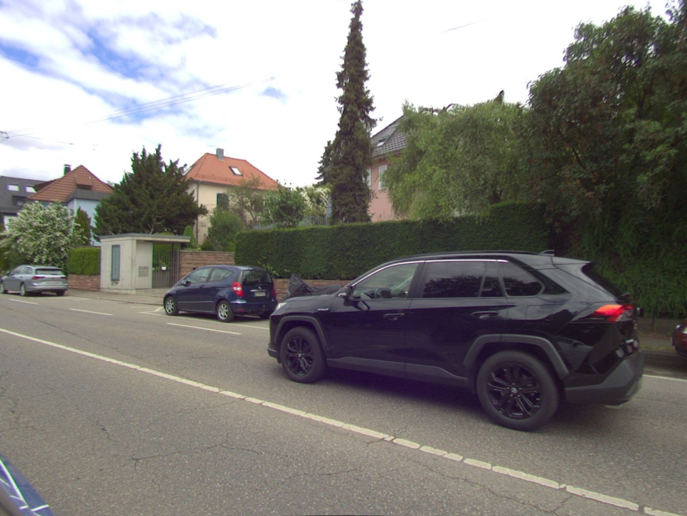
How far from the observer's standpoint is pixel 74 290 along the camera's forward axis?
25.4 meters

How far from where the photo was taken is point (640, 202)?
921 cm

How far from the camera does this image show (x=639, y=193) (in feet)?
31.3

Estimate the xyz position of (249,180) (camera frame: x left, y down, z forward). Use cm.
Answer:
(888, -711, 4054)

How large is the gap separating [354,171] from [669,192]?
33.8 ft

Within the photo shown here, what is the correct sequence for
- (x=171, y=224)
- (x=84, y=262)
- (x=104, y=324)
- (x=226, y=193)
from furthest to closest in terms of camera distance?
(x=226, y=193) > (x=171, y=224) > (x=84, y=262) > (x=104, y=324)

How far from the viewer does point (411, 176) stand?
13943 millimetres

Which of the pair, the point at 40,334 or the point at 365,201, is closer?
the point at 40,334

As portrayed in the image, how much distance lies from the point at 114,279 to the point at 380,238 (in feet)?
53.9

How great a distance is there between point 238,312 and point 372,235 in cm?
464

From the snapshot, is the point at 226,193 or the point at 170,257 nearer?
the point at 170,257

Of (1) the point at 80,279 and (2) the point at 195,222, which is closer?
(1) the point at 80,279

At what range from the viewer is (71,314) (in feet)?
44.7

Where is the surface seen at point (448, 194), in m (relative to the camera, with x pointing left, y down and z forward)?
(-2.88, -1.70, 11.74)

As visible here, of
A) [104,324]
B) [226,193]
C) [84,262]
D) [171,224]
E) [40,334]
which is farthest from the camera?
[226,193]

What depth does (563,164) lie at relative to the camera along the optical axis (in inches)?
360

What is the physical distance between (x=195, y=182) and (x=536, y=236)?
101 feet

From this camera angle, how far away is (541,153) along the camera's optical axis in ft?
30.2

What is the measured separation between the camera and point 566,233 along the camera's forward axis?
422 inches

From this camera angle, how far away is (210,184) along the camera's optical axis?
1441 inches

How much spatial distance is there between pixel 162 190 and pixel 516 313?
31042 millimetres

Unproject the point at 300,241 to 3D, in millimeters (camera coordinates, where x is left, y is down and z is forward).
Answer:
(1516, -577, 15106)

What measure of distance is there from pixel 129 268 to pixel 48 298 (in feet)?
12.4
